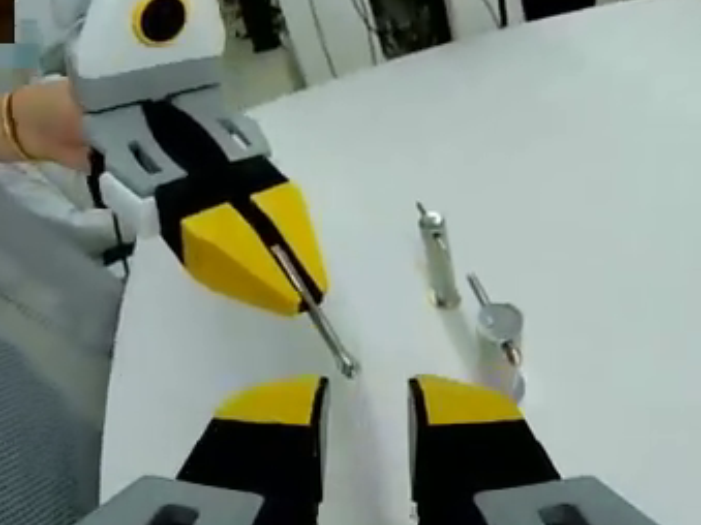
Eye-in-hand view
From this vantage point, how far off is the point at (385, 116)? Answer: 44.0 centimeters
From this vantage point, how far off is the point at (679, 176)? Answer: 26.5 centimeters
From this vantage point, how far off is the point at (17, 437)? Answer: 21.0 centimeters
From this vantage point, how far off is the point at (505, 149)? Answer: 34.7 centimeters
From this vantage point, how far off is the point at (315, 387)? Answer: 10.9 centimeters
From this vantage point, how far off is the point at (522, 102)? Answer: 39.2 centimeters
